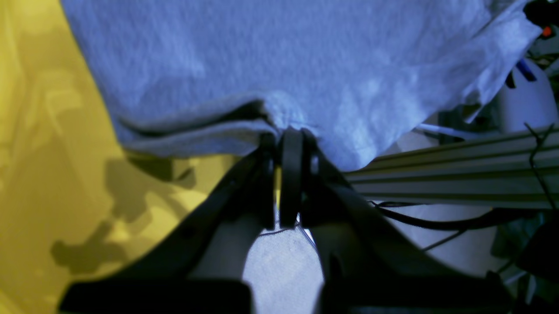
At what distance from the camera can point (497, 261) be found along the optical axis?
136.1 centimetres

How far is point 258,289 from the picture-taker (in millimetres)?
877

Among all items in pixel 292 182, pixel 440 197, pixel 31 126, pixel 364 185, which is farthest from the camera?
pixel 364 185

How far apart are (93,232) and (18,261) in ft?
0.16

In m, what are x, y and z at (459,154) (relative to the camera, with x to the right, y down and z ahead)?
(0.217, -0.006, 0.292)

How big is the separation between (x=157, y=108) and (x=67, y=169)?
0.08 meters

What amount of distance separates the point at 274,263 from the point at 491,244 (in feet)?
4.37

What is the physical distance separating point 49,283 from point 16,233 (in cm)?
4.3

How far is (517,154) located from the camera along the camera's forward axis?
23.3 cm

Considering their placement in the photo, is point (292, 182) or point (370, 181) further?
point (370, 181)

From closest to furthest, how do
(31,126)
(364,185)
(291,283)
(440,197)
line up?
1. (31,126)
2. (440,197)
3. (364,185)
4. (291,283)

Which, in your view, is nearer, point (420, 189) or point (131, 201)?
point (131, 201)

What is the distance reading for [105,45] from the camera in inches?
7.19

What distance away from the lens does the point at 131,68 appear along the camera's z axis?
0.19 meters

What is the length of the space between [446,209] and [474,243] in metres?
0.28

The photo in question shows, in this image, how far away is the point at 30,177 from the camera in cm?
17.1

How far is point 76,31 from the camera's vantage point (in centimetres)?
17.9

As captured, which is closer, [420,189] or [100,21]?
[100,21]

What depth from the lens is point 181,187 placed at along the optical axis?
0.20m

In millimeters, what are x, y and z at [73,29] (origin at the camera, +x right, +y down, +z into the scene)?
(-162, -100, 180)

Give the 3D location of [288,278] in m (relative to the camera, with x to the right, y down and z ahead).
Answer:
(0.020, 0.462, 0.923)

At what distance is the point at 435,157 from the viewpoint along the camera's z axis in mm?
320
